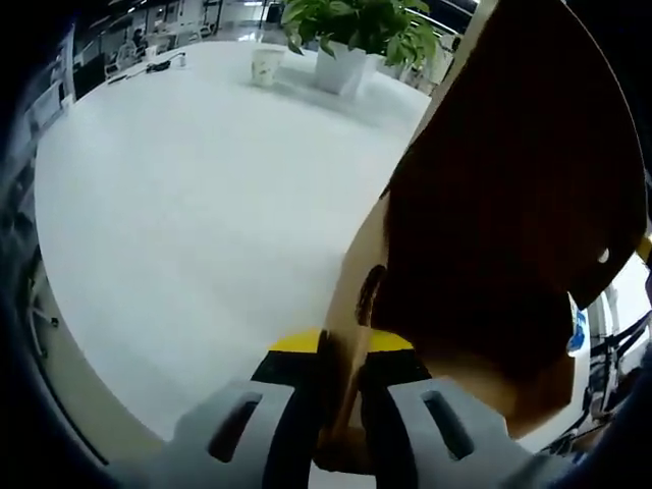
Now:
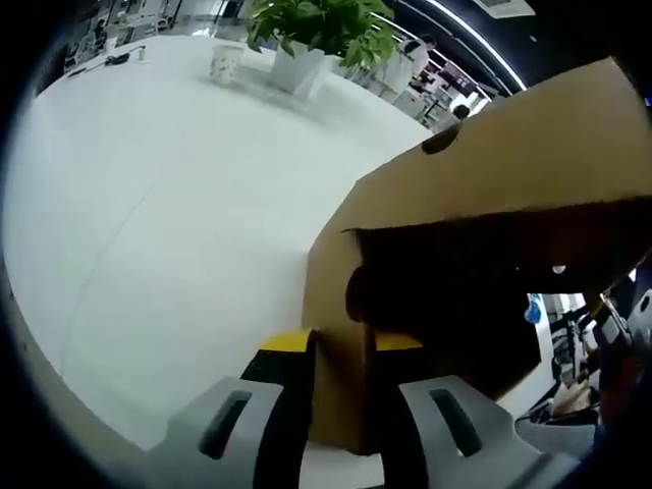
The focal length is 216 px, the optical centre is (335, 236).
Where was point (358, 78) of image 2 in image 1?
[409, 79]
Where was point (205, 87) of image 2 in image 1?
[246, 90]
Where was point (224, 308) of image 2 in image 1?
[249, 308]
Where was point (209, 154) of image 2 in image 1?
[249, 156]
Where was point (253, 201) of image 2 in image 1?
[290, 203]
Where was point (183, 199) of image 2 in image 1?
[220, 200]
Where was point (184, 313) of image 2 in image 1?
[210, 309]
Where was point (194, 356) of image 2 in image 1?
[212, 350]
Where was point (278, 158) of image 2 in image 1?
[320, 160]
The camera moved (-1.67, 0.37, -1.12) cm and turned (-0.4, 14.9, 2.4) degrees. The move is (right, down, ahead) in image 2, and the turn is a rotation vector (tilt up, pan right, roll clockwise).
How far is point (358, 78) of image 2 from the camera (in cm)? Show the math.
In image 1: (409, 79)
Lens distortion: too large to triangulate
Depth by eye ~ 251.9 cm
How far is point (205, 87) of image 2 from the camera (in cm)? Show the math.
In image 1: (246, 90)
Lens distortion: too large to triangulate
Depth by eye ~ 29.8 cm
